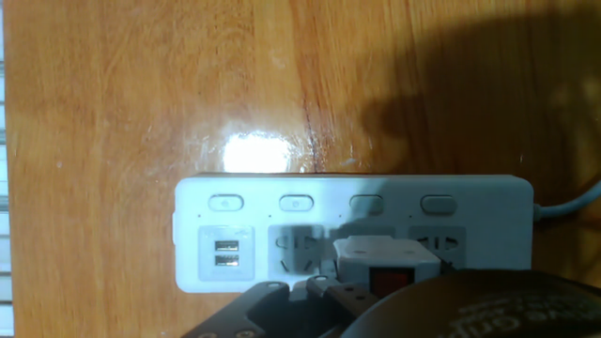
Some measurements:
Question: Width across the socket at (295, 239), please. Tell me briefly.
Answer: Edge to edge, the socket at (295, 239) spans 32 millimeters.

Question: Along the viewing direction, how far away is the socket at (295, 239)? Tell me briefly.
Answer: The socket at (295, 239) appears at a camera distance of 254 millimeters.

